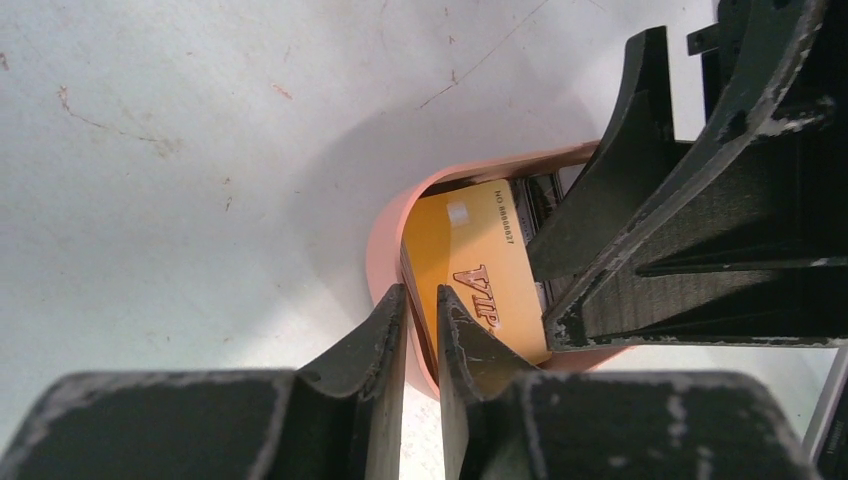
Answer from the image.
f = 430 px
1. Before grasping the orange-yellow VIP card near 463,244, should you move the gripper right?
Yes
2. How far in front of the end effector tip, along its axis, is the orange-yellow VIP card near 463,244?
35 millimetres
